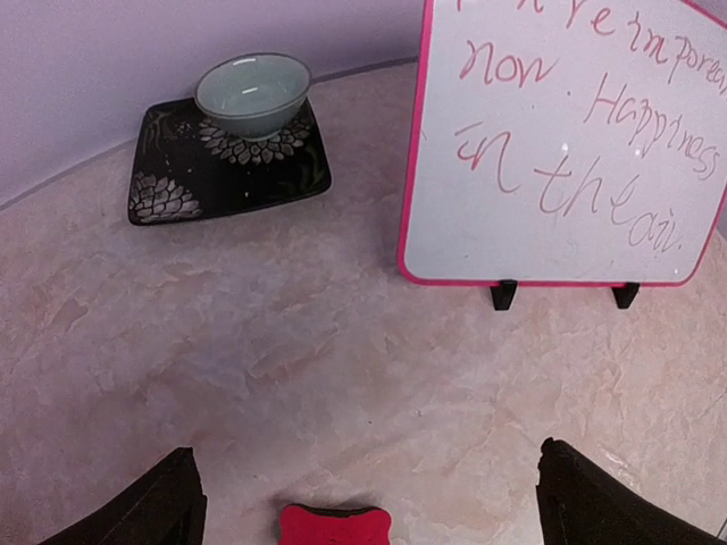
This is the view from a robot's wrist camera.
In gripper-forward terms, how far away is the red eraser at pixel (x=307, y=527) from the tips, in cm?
Around 6.1 centimetres to go.
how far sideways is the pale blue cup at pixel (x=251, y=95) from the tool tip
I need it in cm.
Roughly 12.2 centimetres left.
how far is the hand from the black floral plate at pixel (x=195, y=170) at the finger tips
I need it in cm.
I estimate 36.2 centimetres.
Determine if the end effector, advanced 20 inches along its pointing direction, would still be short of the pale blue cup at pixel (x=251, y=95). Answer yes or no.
No
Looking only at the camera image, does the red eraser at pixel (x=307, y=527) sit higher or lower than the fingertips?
The red eraser at pixel (x=307, y=527) is lower in the camera image.
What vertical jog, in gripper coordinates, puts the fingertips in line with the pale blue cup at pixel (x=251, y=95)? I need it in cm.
Go 8.6 centimetres up.
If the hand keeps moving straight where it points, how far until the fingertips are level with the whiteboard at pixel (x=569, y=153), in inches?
Close to 8.5 inches.
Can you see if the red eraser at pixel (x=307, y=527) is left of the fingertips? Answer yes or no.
Yes
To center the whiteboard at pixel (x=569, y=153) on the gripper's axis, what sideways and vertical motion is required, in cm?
It's 15.5 centimetres right and 5.1 centimetres up in the gripper's frame.
